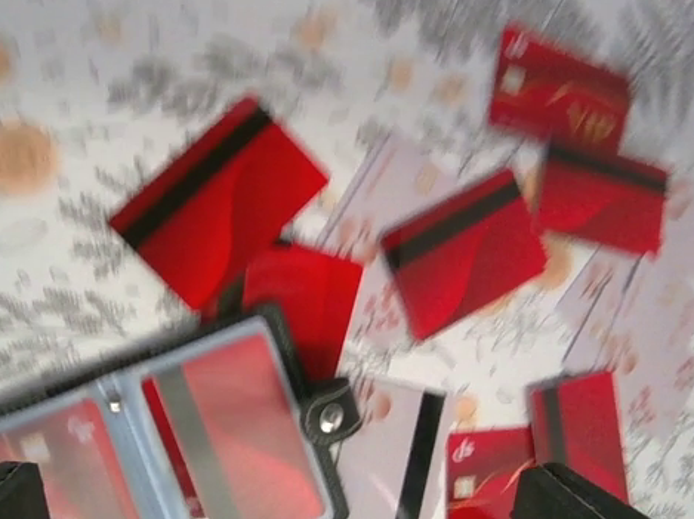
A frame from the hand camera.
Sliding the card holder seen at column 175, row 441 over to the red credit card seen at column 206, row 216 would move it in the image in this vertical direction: up.
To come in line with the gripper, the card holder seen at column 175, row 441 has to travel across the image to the right.
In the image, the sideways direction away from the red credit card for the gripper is right.
